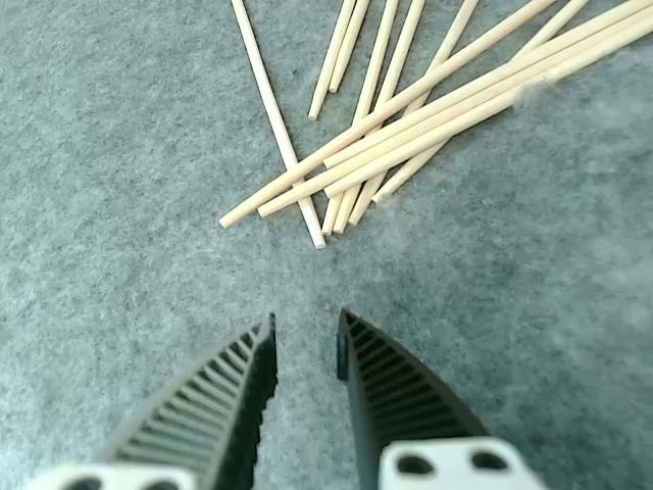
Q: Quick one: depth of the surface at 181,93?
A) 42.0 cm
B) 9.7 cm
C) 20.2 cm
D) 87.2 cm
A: C
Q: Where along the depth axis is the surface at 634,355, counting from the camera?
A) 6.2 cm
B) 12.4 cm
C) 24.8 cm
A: B
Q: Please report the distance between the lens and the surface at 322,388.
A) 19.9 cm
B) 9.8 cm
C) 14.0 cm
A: C
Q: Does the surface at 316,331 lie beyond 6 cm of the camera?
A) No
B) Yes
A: B
